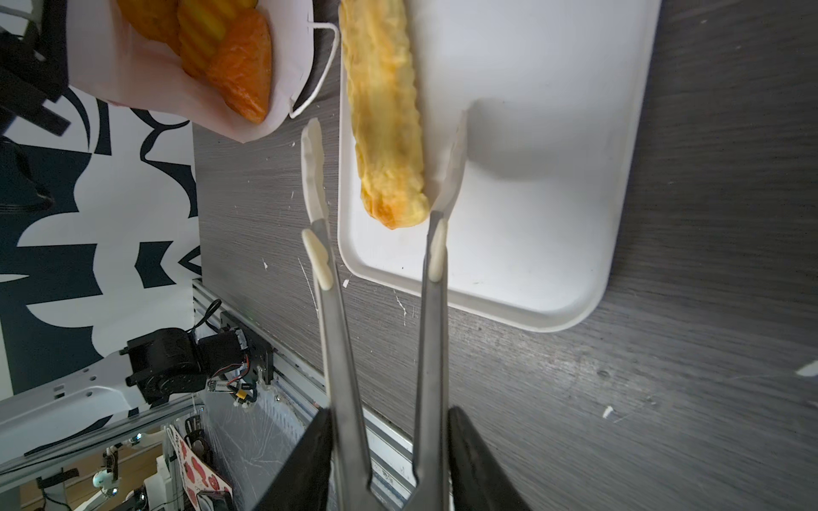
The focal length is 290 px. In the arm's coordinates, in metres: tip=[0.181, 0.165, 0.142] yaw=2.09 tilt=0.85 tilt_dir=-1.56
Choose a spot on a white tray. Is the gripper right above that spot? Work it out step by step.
White tray: at (553, 177)
Spot straight below the gripper: (520, 331)
Offset right in the image ≈ 0.013 m
Offset up in the image ≈ 0.087 m
Image right, in the arm's axes = (cos(yaw), sin(yaw)) = (cos(2.09), sin(2.09)) = (-0.496, 0.868)
Image up, in the arm's axes = (-sin(yaw), cos(yaw)) = (-0.868, -0.496)
Move = offset right * image right + offset up * image up = 0.013 * (-0.496, 0.868) + 0.087 * (-0.868, -0.496) = (-0.082, -0.032) m
New position = tip + move = (0.181, 0.165) + (-0.082, -0.032) = (0.099, 0.133) m
Length of the move = sqrt((-0.082)^2 + (-0.032)^2) = 0.088 m
Lined up (within 0.02 m)? 0.088 >= 0.02, so no
